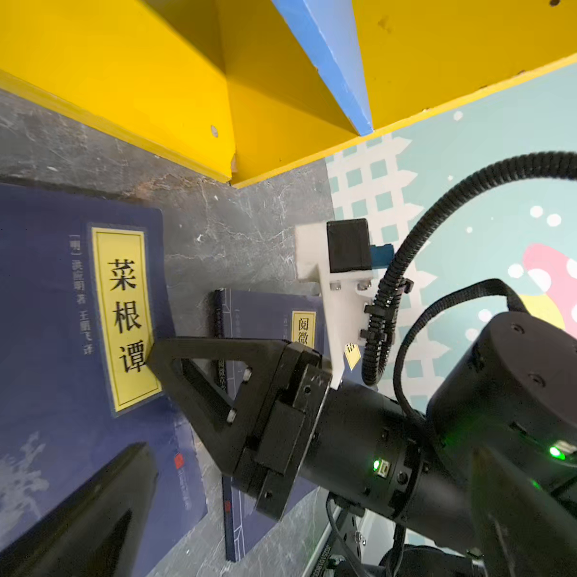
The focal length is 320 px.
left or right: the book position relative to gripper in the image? Left
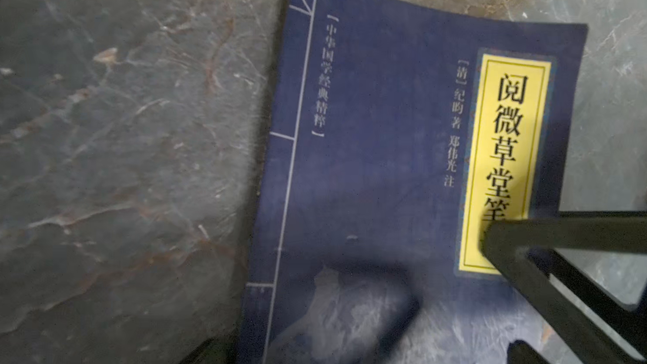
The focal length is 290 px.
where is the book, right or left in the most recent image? Right
